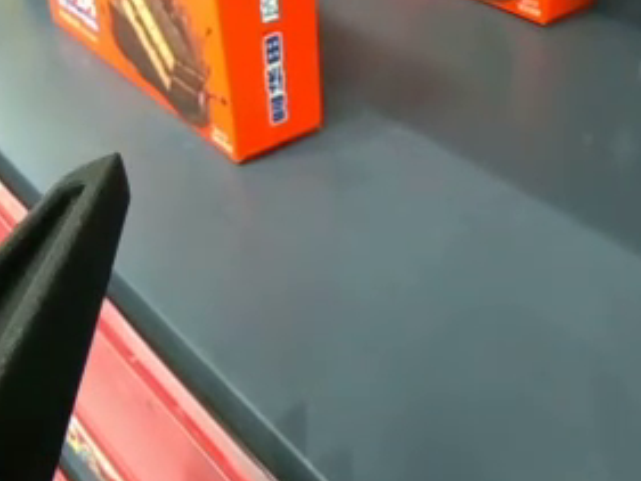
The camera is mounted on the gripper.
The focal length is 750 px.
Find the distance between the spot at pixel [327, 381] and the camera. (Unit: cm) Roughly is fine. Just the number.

21

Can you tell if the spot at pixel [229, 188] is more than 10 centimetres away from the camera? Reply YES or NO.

YES

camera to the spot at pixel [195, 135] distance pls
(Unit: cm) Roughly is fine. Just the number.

30

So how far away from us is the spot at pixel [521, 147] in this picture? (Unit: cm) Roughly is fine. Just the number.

29

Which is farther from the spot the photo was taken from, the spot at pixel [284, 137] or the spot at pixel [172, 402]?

spot at pixel [284, 137]

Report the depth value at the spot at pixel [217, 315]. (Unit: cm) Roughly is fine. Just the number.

23

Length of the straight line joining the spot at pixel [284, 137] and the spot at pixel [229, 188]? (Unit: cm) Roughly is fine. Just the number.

3

